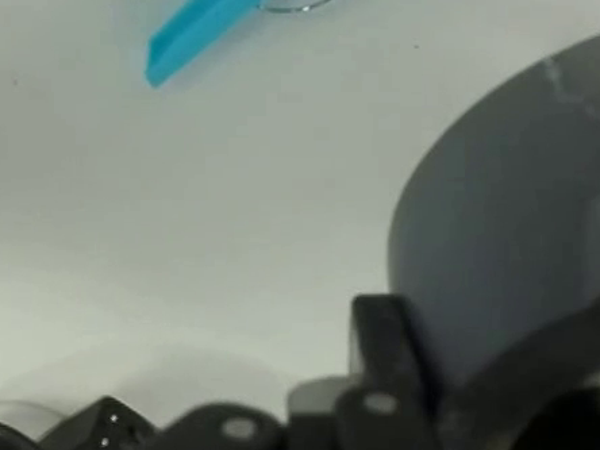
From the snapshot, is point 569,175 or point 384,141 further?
point 384,141

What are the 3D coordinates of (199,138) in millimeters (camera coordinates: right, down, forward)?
(-39, -33, 381)

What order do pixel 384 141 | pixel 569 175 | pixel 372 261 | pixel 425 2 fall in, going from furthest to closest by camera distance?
pixel 372 261
pixel 384 141
pixel 425 2
pixel 569 175

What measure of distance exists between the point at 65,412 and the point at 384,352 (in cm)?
39.3

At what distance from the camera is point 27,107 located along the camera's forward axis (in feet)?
1.20

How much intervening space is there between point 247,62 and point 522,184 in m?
0.23

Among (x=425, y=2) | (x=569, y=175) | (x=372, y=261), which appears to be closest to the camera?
(x=569, y=175)

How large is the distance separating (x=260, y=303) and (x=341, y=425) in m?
0.33

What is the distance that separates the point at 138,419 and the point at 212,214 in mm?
150

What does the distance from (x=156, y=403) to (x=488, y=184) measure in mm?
390

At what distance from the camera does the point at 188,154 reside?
0.39 meters

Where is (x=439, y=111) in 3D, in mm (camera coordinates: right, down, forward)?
(52, -43, 377)

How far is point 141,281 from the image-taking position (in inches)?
17.19

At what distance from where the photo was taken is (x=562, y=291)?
11.9cm

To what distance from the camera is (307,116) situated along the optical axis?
376 mm

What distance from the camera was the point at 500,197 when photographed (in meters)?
0.14

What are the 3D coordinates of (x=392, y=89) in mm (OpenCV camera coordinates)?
(34, -50, 369)

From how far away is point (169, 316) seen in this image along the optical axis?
454 mm

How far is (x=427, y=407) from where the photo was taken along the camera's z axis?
13.4cm

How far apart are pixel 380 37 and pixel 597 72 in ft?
0.73

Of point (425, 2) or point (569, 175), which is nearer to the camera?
point (569, 175)

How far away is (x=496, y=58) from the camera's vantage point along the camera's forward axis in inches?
14.24
